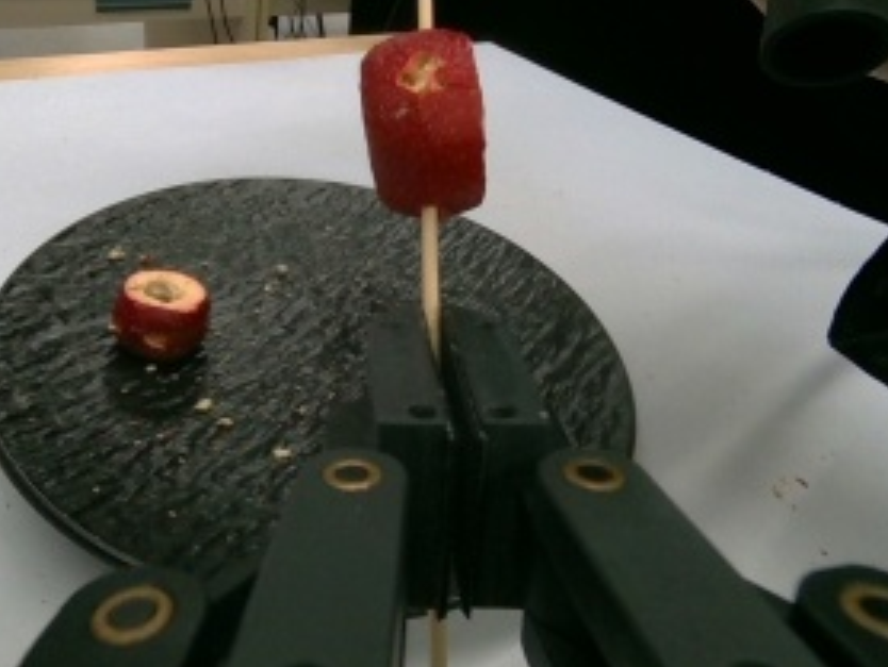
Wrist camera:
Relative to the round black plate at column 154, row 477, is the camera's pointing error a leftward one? no
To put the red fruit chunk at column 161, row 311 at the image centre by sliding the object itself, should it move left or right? right
